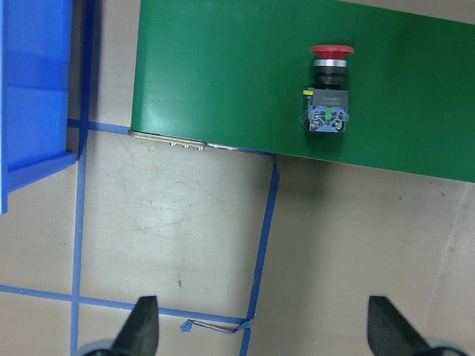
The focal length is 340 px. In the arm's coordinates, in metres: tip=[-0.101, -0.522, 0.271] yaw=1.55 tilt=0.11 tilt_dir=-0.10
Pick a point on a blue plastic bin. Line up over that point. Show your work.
Blue plastic bin: pixel (35, 29)
Where the gripper would land: (251, 177)
Error right in the image: about -0.203 m
Error up in the image: about 0.160 m
Image right, in the arm's axes = (cos(yaw), sin(yaw)) = (cos(1.55), sin(1.55)) = (0.021, 1.000)
Image up, in the arm's axes = (-sin(yaw), cos(yaw)) = (-1.000, 0.021)
Move = error right * image right + error up * image up = -0.203 * (0.021, 1.000) + 0.160 * (-1.000, 0.021) = (-0.164, -0.200) m
New position = tip + move = (-0.101, -0.522) + (-0.164, -0.200) = (-0.265, -0.722) m
Distance to move = sqrt((-0.164)^2 + (-0.200)^2) = 0.259 m
Lined up before moving (within 0.02 m)? 0.259 >= 0.02, so no
